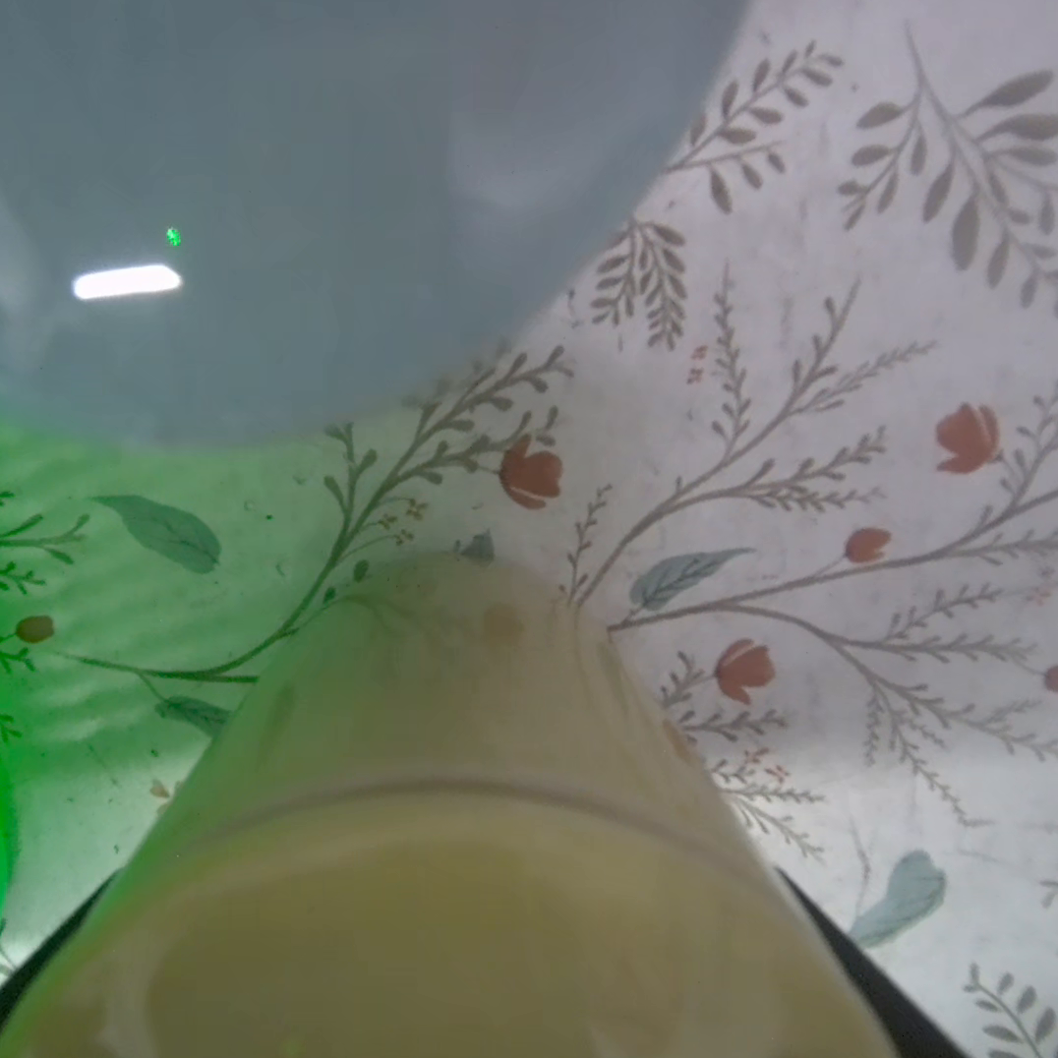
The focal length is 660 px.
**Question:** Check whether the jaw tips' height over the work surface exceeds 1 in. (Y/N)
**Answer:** Y

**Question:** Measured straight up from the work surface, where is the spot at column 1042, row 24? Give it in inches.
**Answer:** 0.0 in

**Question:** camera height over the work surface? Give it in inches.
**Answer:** 5.1 in

